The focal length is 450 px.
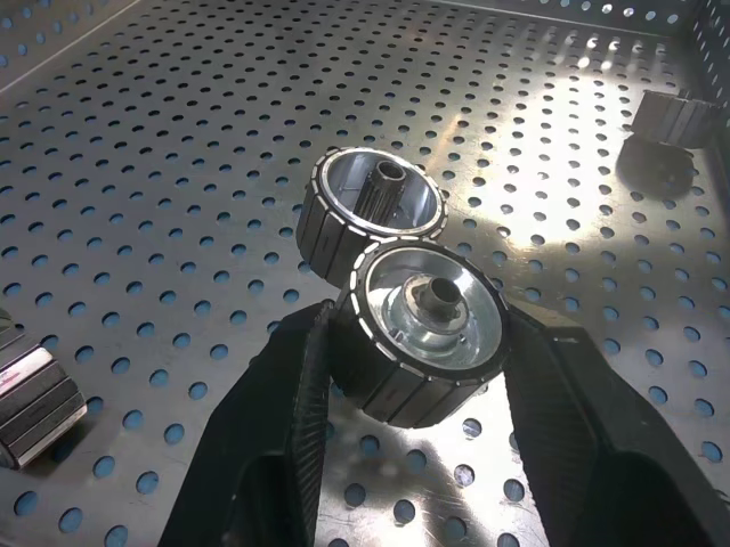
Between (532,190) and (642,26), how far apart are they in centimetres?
22.3

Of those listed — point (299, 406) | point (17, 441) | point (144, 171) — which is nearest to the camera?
point (299, 406)

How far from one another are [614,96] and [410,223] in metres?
0.227

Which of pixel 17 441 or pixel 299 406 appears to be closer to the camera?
pixel 299 406

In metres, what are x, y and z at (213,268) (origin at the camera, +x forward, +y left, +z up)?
(0.191, 0.065, 0.004)

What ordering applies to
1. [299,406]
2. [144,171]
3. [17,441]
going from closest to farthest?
[299,406] → [17,441] → [144,171]

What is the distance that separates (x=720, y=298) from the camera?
0.608 feet

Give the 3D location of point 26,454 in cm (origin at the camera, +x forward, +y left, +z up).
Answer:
(12.9, 9.9, -5.2)

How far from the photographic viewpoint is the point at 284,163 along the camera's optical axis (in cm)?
23.5

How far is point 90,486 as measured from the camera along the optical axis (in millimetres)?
137

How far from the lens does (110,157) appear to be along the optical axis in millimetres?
236

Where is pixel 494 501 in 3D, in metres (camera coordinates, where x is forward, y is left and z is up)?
(0.137, -0.040, -0.069)

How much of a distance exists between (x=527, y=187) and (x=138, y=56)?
0.884 ft

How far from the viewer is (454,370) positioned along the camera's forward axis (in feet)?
0.294

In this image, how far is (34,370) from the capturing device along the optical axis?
13.1cm

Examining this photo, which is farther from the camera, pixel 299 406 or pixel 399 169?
pixel 399 169

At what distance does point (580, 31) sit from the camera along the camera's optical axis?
0.337 metres

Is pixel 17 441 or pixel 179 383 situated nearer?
pixel 17 441

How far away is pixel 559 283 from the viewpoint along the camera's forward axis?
0.188 metres

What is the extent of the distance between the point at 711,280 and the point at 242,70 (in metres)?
0.288

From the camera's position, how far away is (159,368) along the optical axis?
162 millimetres

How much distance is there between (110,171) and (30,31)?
0.134 metres

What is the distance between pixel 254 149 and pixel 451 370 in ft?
0.630
